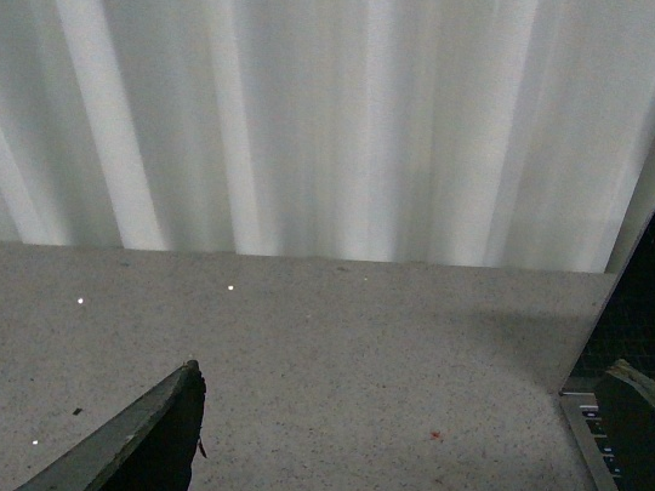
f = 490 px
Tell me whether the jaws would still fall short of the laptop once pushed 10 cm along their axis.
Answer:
yes
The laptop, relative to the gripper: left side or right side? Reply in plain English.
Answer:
Right, judging by the image.
